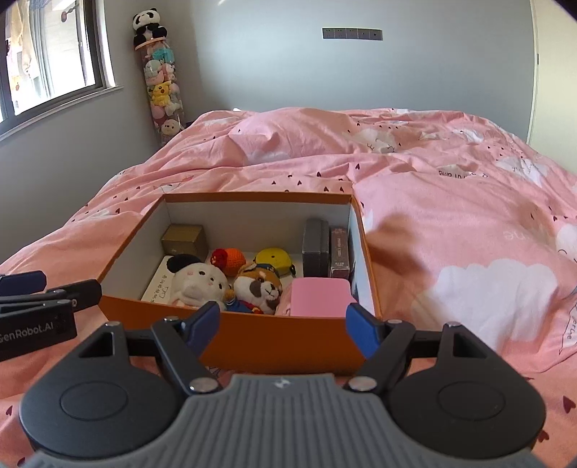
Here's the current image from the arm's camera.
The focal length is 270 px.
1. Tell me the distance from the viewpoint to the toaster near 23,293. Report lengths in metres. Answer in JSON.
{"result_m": null}
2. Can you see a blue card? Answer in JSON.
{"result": false}
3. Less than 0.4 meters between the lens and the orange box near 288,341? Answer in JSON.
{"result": true}
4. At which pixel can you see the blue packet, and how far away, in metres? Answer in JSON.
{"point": null, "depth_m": null}
